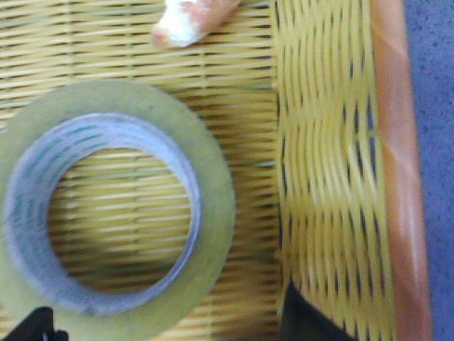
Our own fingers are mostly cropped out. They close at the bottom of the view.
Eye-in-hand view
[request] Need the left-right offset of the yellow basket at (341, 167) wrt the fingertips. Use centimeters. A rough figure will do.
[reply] Estimate: 7 centimeters right.
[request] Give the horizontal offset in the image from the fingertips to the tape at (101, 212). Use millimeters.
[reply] About 36 millimeters left.
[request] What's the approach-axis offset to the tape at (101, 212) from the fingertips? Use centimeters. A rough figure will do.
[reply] The tape at (101, 212): 13 centimeters.
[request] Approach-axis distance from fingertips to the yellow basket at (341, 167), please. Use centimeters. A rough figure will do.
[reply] About 9 centimeters, forward only.
